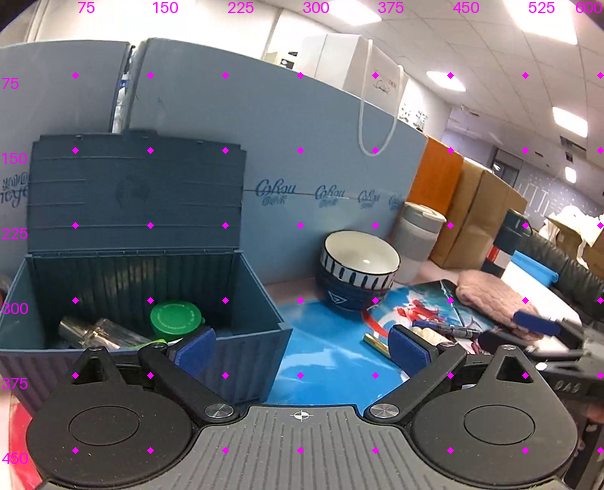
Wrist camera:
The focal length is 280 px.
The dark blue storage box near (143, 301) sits 233mm from the camera.
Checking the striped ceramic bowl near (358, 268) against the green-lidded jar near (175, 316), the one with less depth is the green-lidded jar.
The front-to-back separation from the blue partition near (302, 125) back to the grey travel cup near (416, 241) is 185mm.
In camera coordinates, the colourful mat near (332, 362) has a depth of 295mm.
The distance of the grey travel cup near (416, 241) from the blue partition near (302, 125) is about 298mm.
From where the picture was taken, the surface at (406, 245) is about 482mm away.
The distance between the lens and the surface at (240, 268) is 258mm.
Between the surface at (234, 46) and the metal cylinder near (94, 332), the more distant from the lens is the surface at (234, 46).
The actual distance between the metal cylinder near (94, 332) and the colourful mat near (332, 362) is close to 241mm.
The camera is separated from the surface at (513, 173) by 4701mm.
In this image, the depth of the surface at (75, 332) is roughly 176mm.
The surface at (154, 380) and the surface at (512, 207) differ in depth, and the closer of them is the surface at (154, 380).
